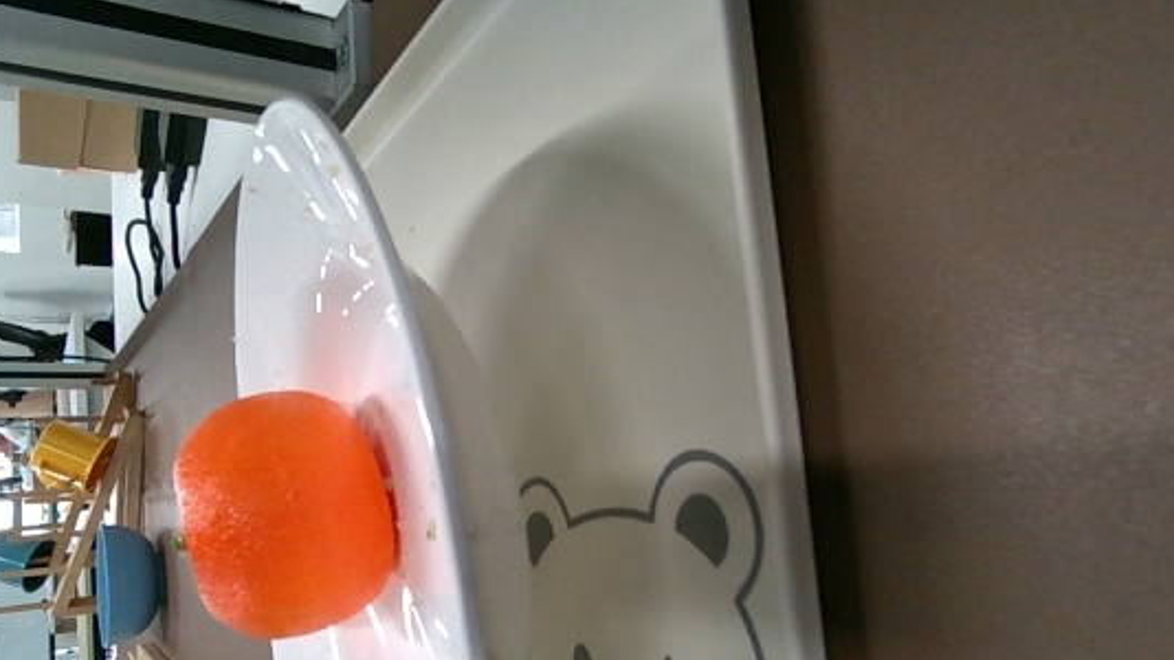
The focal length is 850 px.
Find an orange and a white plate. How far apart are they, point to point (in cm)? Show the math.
Orange: pixel (278, 478), depth: about 22.8 cm
White plate: pixel (337, 320), depth: about 24.8 cm
Difference across the image: about 4.6 cm
Depth difference = 24.8 - 22.8 = 2.0 cm
Total distance = sqrt(difference across the image^2 + depth difference^2) = sqrt(4.6^2 + 2.0^2) = 5.0 cm
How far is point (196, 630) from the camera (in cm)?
74.5
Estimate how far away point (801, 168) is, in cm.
16.5
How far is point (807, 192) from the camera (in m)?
0.163
